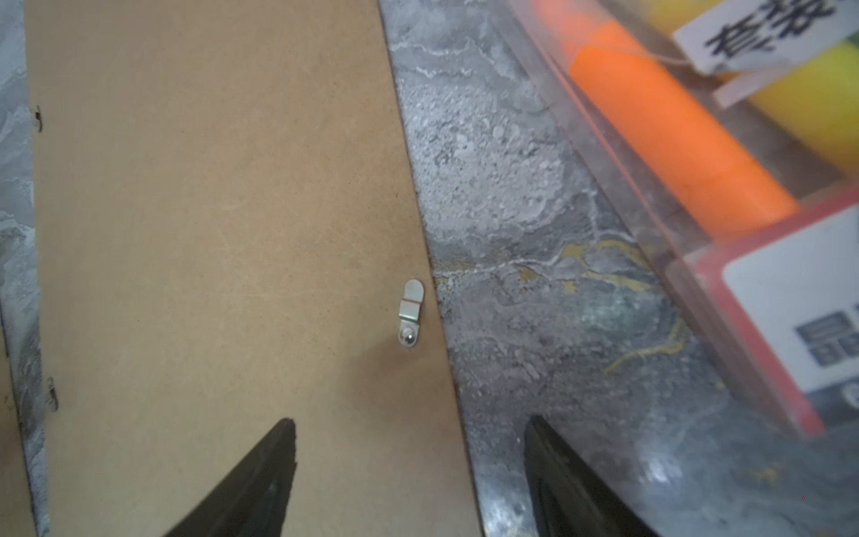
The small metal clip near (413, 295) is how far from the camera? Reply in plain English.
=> About 11.2 centimetres from the camera.
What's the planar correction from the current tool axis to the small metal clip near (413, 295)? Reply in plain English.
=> 0.3 centimetres right and 2.7 centimetres up to line up with the small metal clip near (413, 295).
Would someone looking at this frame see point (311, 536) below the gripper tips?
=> Yes.
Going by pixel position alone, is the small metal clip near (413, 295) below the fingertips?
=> No.
